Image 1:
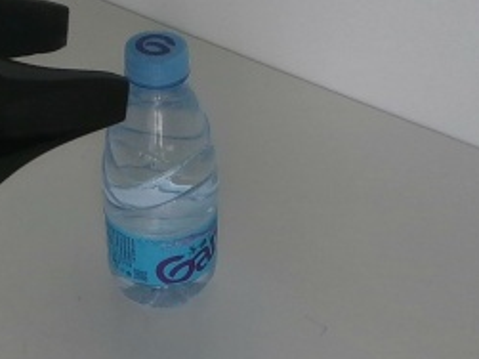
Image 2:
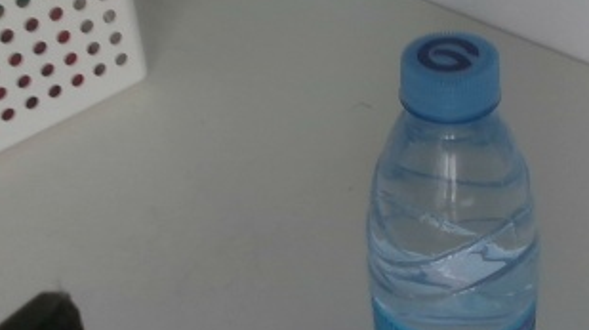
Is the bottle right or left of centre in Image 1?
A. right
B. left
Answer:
B.
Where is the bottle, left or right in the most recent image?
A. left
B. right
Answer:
B.
